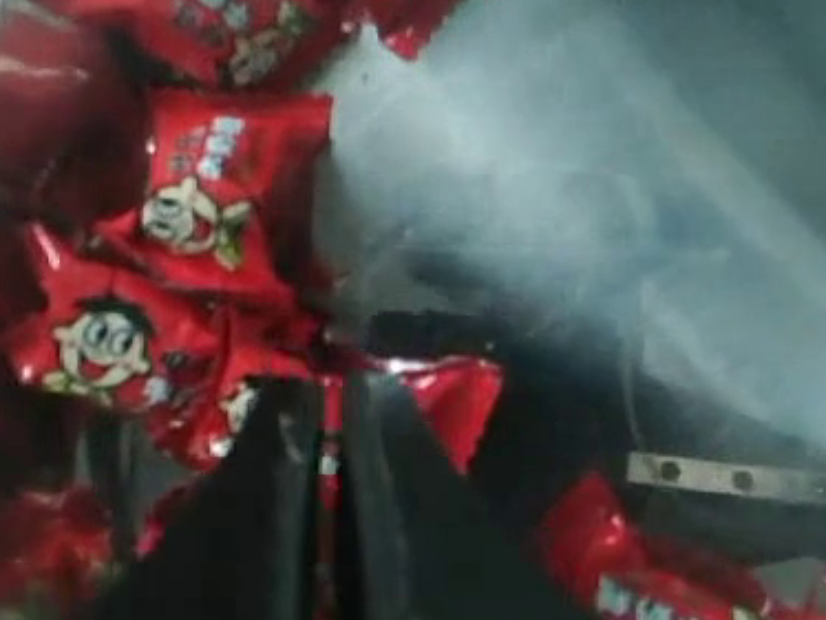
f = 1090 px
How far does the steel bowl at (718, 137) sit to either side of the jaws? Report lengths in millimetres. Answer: 53 millimetres to the right
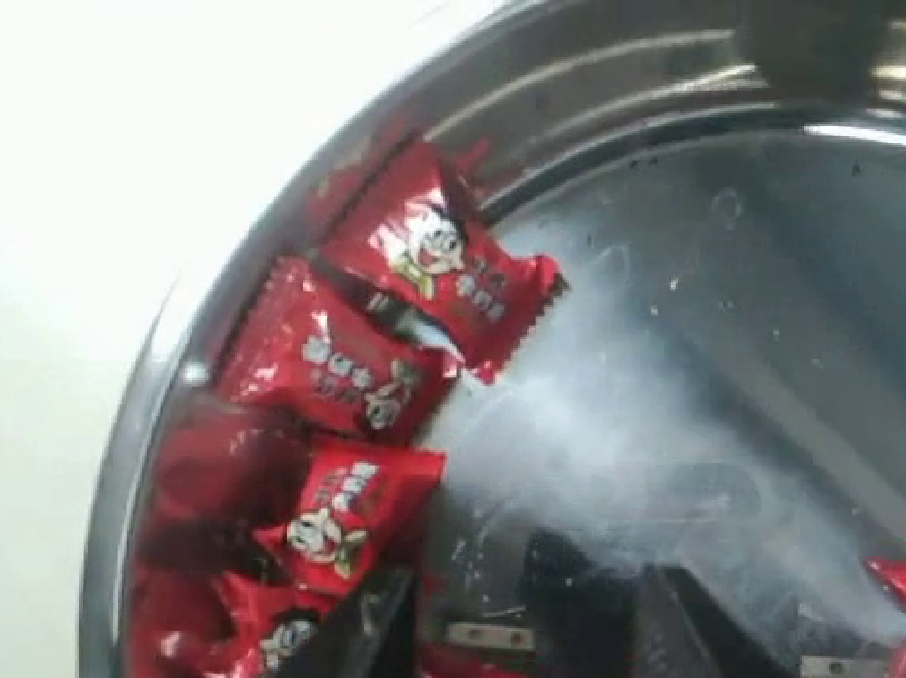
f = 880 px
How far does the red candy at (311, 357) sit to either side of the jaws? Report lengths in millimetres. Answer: 40 millimetres to the left
